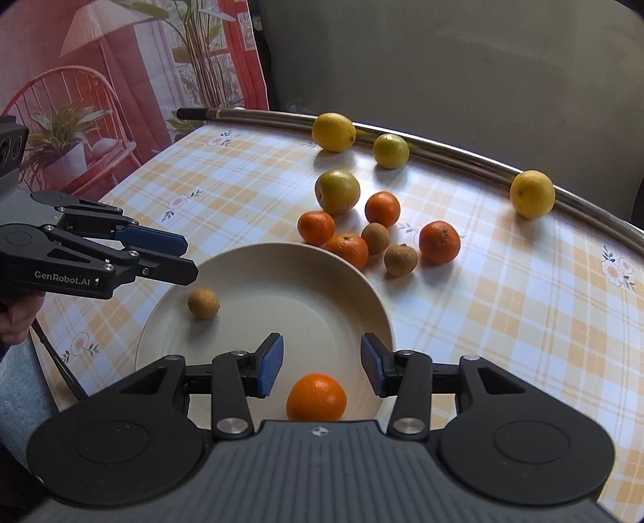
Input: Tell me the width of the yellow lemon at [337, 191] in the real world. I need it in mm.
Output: 46 mm
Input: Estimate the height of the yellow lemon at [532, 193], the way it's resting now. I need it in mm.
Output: 53 mm
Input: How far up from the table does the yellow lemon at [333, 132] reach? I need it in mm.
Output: 53 mm
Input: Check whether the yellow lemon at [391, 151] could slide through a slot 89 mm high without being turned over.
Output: yes
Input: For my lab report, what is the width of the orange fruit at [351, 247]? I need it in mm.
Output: 34 mm
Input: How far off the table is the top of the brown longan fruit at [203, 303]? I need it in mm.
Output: 27 mm
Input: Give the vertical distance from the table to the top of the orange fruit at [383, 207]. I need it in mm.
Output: 31 mm
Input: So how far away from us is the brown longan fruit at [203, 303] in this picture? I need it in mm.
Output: 230 mm
